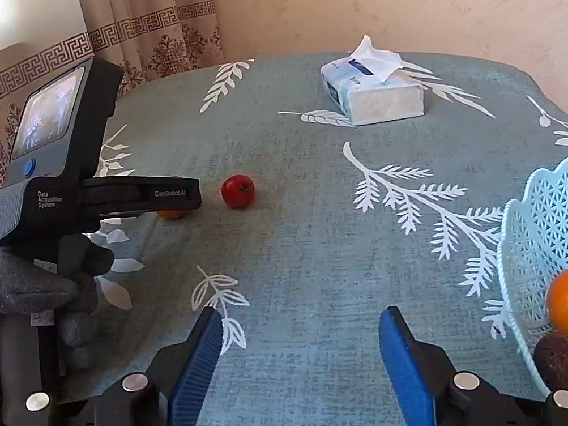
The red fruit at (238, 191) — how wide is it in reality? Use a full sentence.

From the image, the width of the red fruit at (238, 191) is estimated at 1 inch.

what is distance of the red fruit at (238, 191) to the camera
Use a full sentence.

The red fruit at (238, 191) sits 11 inches from the camera.

